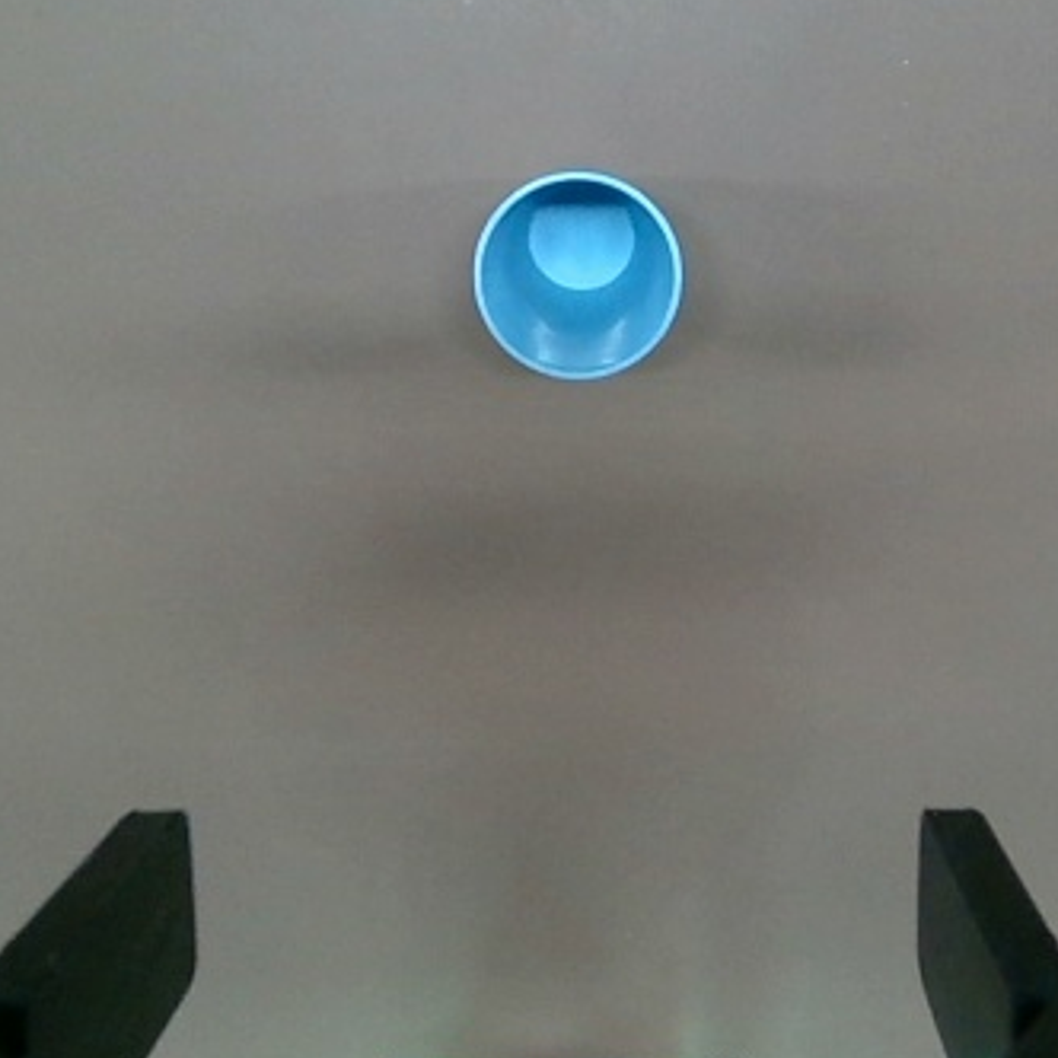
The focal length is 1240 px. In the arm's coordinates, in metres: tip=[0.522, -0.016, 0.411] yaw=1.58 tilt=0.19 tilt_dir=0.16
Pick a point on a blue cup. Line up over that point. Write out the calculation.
Blue cup: pixel (581, 262)
Spot straight below the gripper: (586, 257)
Error right in the image ≈ -0.002 m
Error up in the image ≈ -0.003 m
Image right, in the arm's axes = (cos(yaw), sin(yaw)) = (cos(1.58), sin(1.58)) = (-0.009, 1.000)
Image up, in the arm's axes = (-sin(yaw), cos(yaw)) = (-1.000, -0.009)
Move = error right × image right + error up × image up = -0.002 × (-0.009, 1.000) + (-0.003) × (-1.000, -0.009) = (0.003, -0.002) m
Target = tip + move = (0.522, -0.016) + (0.003, -0.002) = (0.525, -0.018) m
Distance to move = √(0.003² + (-0.002)²) = 0.004 m
Lined up before moving (within 0.02 m)? 0.004 < 0.02, so yes
